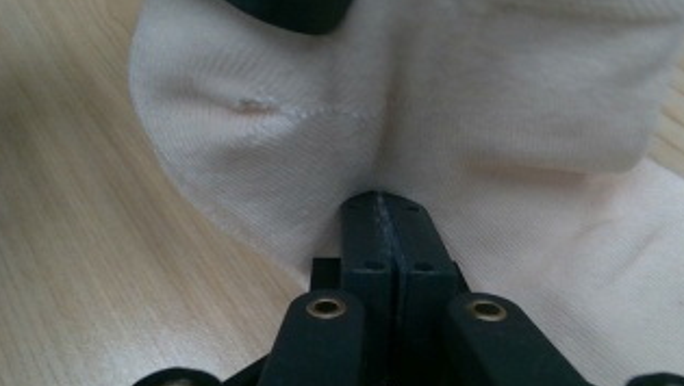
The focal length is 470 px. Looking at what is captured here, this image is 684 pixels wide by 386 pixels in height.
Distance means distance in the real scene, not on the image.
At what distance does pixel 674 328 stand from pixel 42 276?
151 mm

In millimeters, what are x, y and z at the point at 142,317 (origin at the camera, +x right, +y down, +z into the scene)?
(-49, 30, 113)

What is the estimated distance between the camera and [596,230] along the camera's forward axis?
0.362 feet

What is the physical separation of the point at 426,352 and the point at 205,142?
0.047 meters

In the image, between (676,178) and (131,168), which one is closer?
(676,178)

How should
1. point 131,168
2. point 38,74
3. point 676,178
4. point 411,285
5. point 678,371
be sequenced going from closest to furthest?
point 411,285 → point 678,371 → point 676,178 → point 131,168 → point 38,74

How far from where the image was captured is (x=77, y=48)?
16.8 centimetres

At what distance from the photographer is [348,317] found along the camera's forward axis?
63 mm

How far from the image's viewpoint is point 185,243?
0.122 metres

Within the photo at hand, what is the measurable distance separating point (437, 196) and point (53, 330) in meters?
0.098

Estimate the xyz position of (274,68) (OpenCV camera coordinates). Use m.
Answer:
(-0.010, -0.019, 0.073)

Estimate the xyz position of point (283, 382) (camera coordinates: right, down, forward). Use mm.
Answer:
(-7, 21, 52)

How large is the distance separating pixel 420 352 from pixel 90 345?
0.272ft

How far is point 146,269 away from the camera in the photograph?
11.9cm

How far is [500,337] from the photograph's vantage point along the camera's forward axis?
60 millimetres

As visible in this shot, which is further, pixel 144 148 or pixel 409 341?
pixel 144 148

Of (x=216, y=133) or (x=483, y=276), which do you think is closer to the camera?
(x=216, y=133)

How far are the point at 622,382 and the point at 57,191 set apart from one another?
0.151 m

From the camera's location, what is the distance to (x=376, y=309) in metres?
0.072

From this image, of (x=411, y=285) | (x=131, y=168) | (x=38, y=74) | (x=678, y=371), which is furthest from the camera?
(x=38, y=74)

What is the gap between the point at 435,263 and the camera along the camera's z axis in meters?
0.072

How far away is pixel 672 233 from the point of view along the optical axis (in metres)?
0.108
